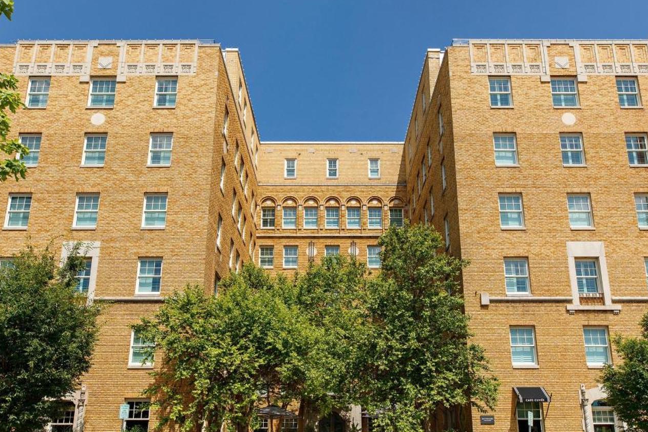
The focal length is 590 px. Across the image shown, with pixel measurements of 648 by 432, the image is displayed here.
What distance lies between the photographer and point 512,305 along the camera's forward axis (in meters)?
27.8

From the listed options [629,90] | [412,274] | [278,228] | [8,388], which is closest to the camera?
[8,388]

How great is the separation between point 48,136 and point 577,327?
92.7 feet

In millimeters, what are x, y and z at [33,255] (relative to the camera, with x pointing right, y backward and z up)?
(-10757, -22222, -1449)

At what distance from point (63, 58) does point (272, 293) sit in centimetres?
1775

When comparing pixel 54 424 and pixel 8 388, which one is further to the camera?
pixel 54 424

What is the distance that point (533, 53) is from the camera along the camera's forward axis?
31.8 meters

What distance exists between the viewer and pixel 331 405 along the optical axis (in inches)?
1053

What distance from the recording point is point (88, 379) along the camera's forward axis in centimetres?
2742

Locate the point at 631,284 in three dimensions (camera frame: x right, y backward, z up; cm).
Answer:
(1458, -2799, -324)

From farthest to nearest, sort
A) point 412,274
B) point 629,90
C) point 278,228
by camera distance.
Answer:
point 278,228 > point 629,90 > point 412,274

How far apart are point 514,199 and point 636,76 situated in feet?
32.1

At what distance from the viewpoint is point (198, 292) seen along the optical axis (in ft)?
81.8

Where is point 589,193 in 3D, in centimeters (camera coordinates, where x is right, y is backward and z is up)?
(1328, -2948, 112)

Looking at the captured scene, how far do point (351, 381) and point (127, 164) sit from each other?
16329 millimetres

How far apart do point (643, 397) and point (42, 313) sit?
19738 mm

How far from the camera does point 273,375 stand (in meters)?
24.5

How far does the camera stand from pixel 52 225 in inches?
1181

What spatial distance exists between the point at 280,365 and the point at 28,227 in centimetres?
1553

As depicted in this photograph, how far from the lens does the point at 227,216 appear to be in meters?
35.2

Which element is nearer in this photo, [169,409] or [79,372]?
[79,372]

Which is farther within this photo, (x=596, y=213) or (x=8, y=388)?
(x=596, y=213)

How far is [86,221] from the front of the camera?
30288 millimetres
